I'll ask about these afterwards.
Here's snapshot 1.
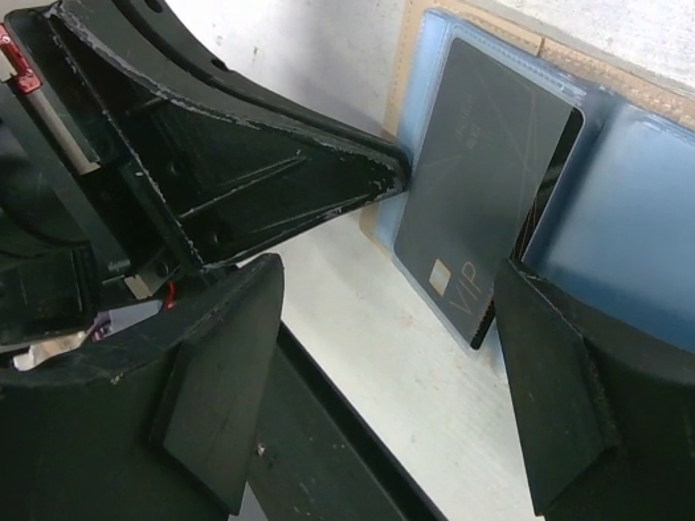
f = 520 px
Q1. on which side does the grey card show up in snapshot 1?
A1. right

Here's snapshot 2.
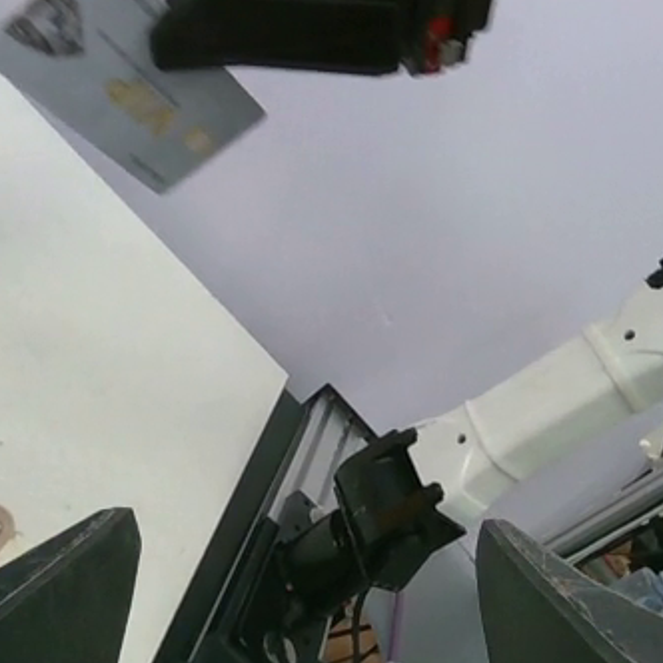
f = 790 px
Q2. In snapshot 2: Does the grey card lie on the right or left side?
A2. left

